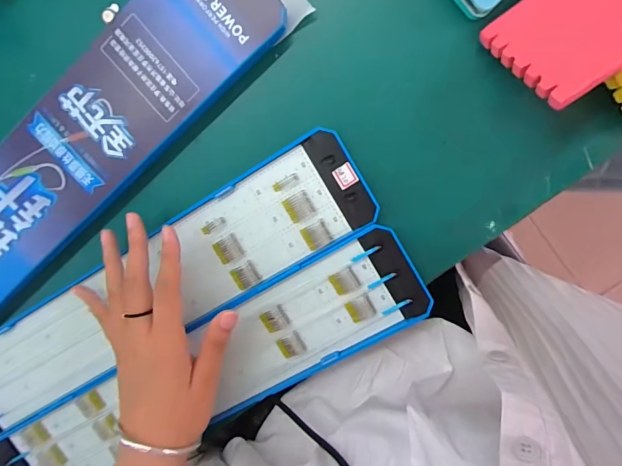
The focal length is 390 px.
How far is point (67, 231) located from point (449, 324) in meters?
0.345

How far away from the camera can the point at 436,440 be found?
256mm

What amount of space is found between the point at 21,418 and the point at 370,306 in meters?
0.372

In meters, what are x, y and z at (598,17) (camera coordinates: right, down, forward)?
(0.184, -0.139, 0.253)

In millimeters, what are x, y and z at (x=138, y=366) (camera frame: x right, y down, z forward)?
(-133, 103, 305)

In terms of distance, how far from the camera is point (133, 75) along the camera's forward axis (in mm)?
291

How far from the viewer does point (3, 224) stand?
331 millimetres

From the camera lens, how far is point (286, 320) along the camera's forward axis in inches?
13.47

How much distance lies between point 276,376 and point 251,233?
0.434 ft

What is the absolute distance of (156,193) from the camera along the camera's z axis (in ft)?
1.127

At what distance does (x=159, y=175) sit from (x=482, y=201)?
26.8 cm

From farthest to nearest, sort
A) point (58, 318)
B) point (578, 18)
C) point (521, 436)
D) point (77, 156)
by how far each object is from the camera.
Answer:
1. point (58, 318)
2. point (77, 156)
3. point (578, 18)
4. point (521, 436)

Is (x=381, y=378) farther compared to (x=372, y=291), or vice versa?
(x=381, y=378)

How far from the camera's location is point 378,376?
37.3 centimetres

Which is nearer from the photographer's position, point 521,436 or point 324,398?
point 521,436

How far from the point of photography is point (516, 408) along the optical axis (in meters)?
0.227

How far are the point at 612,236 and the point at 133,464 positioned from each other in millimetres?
1269

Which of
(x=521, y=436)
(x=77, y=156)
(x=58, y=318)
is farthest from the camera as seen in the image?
(x=58, y=318)

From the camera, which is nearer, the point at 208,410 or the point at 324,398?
the point at 208,410

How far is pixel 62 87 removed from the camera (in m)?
0.302

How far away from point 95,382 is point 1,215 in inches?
6.83

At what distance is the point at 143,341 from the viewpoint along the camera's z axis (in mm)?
296

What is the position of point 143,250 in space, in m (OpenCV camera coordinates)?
(-0.131, 0.014, 0.307)
